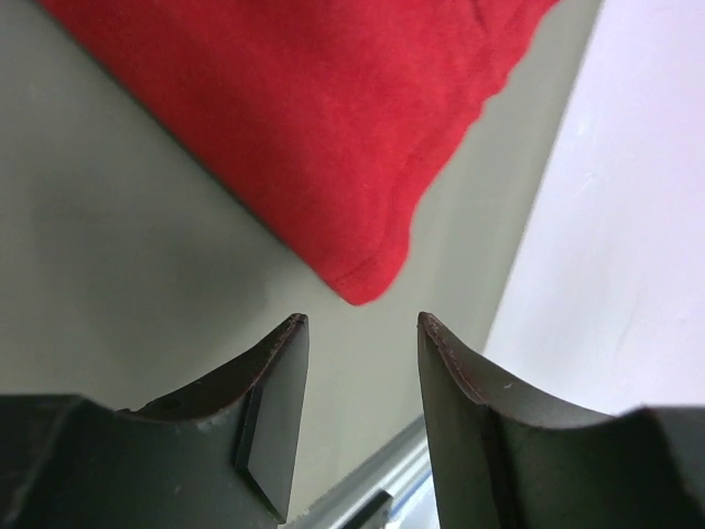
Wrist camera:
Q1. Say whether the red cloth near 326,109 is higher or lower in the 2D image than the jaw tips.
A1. higher

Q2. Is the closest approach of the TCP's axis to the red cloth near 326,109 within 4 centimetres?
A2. no

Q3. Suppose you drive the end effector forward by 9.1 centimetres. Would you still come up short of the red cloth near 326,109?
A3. no

